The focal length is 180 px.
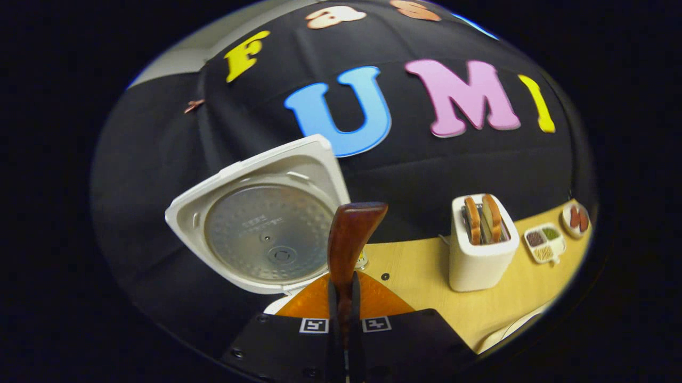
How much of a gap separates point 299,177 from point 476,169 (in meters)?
0.54

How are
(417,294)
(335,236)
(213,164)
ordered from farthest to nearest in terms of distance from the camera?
1. (213,164)
2. (417,294)
3. (335,236)

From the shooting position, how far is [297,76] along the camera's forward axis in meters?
0.43

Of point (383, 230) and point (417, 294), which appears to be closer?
point (417, 294)

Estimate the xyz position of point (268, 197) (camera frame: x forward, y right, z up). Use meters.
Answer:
(0.172, -0.079, -0.002)

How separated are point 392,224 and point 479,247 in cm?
38.5

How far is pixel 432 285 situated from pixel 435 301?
57mm

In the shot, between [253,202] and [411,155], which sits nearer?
[253,202]

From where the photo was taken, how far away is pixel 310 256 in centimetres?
22.2

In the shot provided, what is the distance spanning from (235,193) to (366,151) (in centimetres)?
42.1

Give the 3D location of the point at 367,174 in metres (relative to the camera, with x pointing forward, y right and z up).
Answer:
(0.541, 0.082, 0.077)

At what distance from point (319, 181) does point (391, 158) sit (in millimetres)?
377

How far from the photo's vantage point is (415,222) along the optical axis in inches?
22.23

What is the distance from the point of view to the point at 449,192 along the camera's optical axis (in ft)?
1.57

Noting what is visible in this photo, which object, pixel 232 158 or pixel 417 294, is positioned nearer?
pixel 417 294

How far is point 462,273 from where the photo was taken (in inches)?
9.05

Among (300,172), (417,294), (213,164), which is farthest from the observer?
(213,164)

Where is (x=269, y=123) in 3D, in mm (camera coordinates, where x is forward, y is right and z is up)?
(486, -241, 274)

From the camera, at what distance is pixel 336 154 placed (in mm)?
521

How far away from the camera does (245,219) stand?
0.578 ft

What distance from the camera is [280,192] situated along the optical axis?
6.83 inches

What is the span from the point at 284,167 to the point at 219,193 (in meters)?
0.08

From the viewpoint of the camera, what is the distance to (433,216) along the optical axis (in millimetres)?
537
